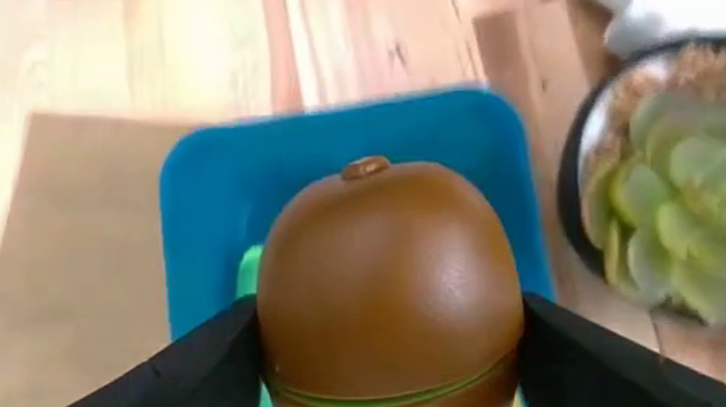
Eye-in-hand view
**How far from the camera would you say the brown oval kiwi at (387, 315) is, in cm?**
~8.2 cm

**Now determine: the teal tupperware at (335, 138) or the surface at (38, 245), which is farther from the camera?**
The surface at (38, 245)

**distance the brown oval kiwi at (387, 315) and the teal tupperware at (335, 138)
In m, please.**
~0.122 m

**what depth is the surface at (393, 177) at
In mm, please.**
~94 mm

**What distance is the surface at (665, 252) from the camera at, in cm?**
~15.9 cm

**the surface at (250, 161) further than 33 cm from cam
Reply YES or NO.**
NO

